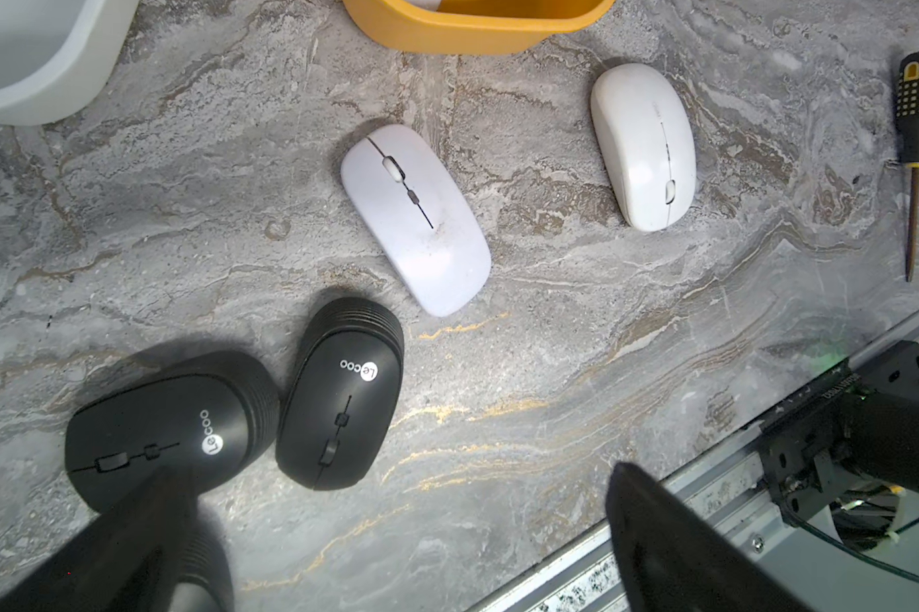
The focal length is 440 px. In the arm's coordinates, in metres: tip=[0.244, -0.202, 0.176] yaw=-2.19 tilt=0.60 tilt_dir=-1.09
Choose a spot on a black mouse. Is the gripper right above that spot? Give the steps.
Black mouse: pixel (345, 391)
Where the gripper would land: (323, 365)
Gap right in the picture ≈ 0.011 m
Gap up in the picture ≈ -0.013 m
Picture right, in the arm's axes = (cos(yaw), sin(yaw)) = (cos(-2.19), sin(-2.19)) = (-0.580, -0.814)
Picture up, in the arm's axes = (-sin(yaw), cos(yaw)) = (0.814, -0.580)
Move = gap right × picture right + gap up × picture up = 0.011 × (-0.580, -0.814) + (-0.013) × (0.814, -0.580) = (-0.017, -0.001) m
Goal = tip + move = (0.244, -0.202) + (-0.017, -0.001) = (0.227, -0.203) m
Distance to move = √((-0.017)² + (-0.001)²) = 0.017 m
Lined up (within 0.02 m)? 0.017 < 0.02, so yes
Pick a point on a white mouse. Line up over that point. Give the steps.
White mouse: pixel (402, 190)
Where the gripper would land: (323, 365)
Gap right in the picture ≈ 0.045 m
Gap up in the picture ≈ 0.087 m
Picture right, in the arm's axes = (cos(yaw), sin(yaw)) = (cos(-2.19), sin(-2.19)) = (-0.580, -0.814)
Picture up, in the arm's axes = (-sin(yaw), cos(yaw)) = (0.814, -0.580)
Move = gap right × picture right + gap up × picture up = 0.045 × (-0.580, -0.814) + 0.087 × (0.814, -0.580) = (0.045, -0.087) m
Goal = tip + move = (0.244, -0.202) + (0.045, -0.087) = (0.289, -0.289) m
Distance to move = √(0.045² + (-0.087)²) = 0.098 m
Lined up already (within 0.02 m)? 0.098 ≥ 0.02, so no
